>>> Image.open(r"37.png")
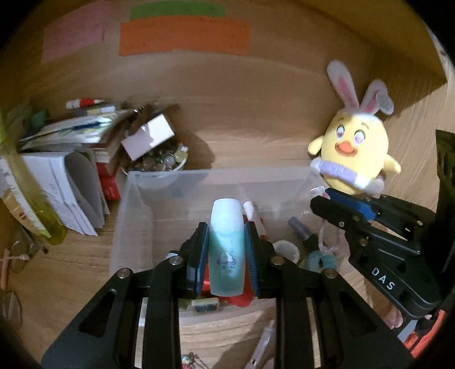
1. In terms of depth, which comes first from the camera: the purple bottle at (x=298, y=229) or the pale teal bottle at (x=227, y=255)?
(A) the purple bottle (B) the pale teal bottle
(B) the pale teal bottle
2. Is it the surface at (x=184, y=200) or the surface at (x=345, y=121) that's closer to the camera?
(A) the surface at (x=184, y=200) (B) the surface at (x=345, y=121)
(A) the surface at (x=184, y=200)
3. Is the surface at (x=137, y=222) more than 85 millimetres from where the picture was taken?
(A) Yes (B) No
(A) Yes
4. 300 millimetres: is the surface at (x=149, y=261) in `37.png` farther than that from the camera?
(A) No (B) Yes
(A) No
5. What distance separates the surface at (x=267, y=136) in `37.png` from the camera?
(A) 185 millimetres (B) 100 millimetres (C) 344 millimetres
(C) 344 millimetres
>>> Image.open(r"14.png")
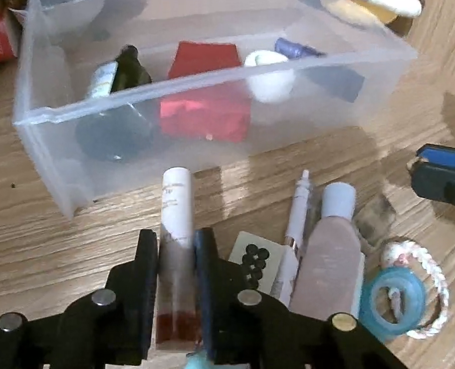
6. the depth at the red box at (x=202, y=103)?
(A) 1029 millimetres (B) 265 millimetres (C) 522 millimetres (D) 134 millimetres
(D) 134 millimetres
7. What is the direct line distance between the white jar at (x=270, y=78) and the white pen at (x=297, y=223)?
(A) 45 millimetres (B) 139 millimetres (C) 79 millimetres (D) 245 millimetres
(C) 79 millimetres
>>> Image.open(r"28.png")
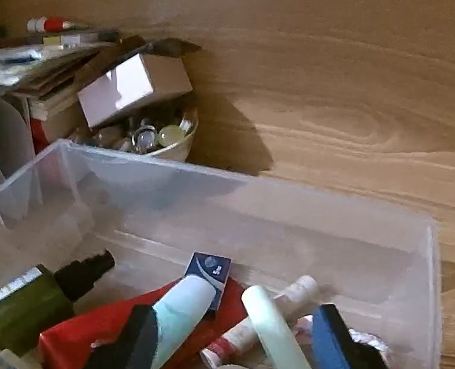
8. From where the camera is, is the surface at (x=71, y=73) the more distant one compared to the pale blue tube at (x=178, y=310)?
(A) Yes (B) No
(A) Yes
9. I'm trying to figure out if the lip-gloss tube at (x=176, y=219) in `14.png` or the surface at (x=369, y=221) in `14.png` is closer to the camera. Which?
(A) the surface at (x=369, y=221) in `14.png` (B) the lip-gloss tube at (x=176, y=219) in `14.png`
(B) the lip-gloss tube at (x=176, y=219) in `14.png`
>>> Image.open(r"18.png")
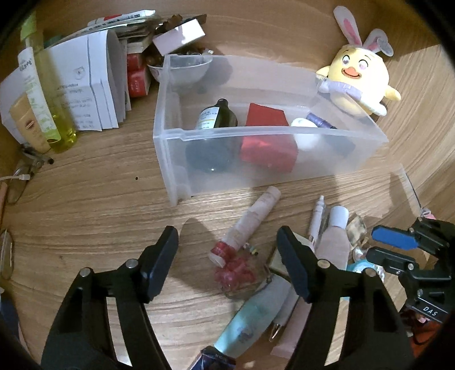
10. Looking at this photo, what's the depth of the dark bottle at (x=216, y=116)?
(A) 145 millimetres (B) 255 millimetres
(A) 145 millimetres
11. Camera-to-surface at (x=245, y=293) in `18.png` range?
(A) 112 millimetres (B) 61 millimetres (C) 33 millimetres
(A) 112 millimetres
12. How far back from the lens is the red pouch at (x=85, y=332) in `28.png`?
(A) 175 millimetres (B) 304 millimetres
(A) 175 millimetres
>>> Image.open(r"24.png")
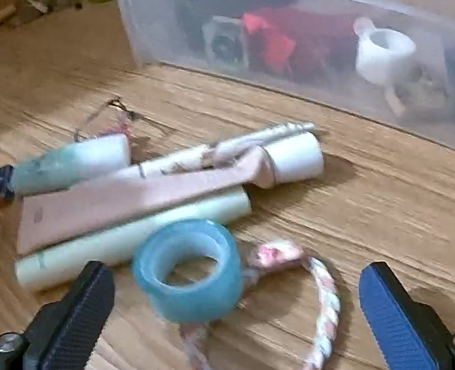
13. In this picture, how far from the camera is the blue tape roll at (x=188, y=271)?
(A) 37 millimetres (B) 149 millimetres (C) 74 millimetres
(B) 149 millimetres
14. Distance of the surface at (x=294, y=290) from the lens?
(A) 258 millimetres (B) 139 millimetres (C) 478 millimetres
(B) 139 millimetres
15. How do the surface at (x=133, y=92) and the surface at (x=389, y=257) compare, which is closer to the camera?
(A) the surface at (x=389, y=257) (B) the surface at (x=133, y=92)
(A) the surface at (x=389, y=257)
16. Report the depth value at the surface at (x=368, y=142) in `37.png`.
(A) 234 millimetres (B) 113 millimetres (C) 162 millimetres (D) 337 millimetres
(A) 234 millimetres
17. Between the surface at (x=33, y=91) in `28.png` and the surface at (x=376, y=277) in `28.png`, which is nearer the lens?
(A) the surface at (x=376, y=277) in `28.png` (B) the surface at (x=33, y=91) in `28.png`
(A) the surface at (x=376, y=277) in `28.png`
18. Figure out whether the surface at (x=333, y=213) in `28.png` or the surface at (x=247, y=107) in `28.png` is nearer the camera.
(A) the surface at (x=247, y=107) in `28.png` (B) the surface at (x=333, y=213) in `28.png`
(B) the surface at (x=333, y=213) in `28.png`
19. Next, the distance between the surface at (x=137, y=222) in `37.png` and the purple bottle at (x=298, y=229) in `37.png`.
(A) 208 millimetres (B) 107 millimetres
(A) 208 millimetres
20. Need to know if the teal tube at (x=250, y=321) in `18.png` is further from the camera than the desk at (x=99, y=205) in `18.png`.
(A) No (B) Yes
(A) No
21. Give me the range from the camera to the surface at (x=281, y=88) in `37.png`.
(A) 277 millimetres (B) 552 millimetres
(A) 277 millimetres
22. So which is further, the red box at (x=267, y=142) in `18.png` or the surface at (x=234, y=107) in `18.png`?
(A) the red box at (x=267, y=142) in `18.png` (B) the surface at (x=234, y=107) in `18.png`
(B) the surface at (x=234, y=107) in `18.png`
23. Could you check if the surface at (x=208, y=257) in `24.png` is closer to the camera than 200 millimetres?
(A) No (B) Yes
(B) Yes
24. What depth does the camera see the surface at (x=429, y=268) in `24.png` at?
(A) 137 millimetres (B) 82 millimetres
(A) 137 millimetres
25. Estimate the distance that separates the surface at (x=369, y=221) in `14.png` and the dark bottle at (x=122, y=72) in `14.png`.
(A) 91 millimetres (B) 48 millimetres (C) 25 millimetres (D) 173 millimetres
(D) 173 millimetres
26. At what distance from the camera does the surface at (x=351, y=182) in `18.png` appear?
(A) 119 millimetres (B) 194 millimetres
(B) 194 millimetres
